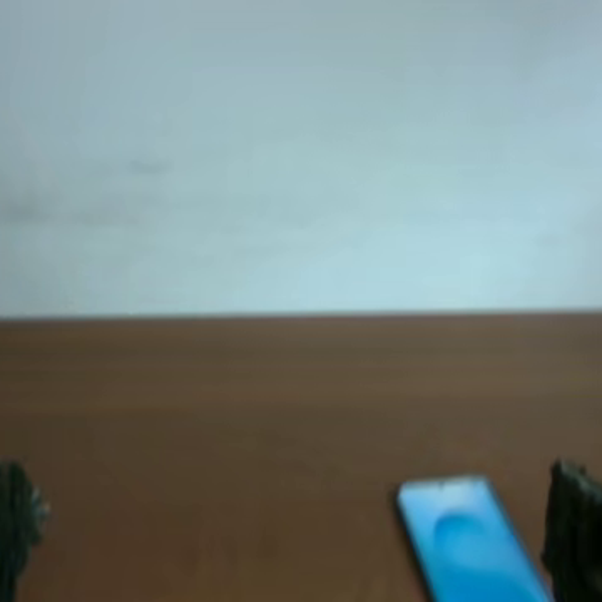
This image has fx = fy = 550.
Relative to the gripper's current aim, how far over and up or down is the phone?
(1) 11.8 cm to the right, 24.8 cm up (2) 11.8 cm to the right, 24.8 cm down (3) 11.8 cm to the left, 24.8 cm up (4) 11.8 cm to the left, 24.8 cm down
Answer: 2
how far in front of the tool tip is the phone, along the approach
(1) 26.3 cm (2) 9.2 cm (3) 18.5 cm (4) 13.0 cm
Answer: 3
